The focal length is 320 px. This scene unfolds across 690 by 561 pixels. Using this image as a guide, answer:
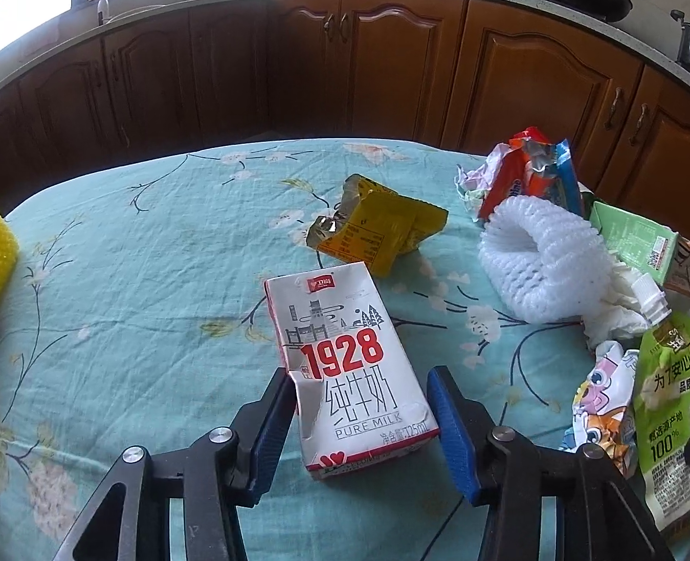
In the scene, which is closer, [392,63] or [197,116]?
[392,63]

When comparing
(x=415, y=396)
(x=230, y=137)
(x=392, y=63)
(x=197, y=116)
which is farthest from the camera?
(x=230, y=137)

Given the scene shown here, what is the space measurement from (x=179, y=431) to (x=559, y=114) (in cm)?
86.5

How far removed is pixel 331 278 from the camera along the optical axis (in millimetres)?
144

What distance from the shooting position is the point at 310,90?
110.0 cm

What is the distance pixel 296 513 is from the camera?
11.4 centimetres

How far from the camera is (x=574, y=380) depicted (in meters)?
0.16

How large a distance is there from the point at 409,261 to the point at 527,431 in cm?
14.0

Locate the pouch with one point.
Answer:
(675,404)

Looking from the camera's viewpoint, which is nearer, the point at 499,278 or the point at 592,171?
the point at 499,278

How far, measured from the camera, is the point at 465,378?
0.534 feet

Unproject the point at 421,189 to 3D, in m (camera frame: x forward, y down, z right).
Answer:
(0.303, -0.092, 0.075)

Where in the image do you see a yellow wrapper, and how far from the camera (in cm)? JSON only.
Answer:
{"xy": [383, 230], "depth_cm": 18.8}

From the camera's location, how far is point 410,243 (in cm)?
19.6

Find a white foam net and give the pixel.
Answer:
(537,251)

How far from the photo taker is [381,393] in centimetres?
10.9

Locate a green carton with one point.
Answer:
(634, 245)

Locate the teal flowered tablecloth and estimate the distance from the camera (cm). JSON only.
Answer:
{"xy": [153, 261], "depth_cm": 22.5}

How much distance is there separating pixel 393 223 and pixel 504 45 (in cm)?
74.2

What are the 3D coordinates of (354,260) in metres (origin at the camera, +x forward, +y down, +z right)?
(0.199, -0.012, 0.006)

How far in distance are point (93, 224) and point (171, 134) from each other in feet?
3.37

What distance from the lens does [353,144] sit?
1.199ft
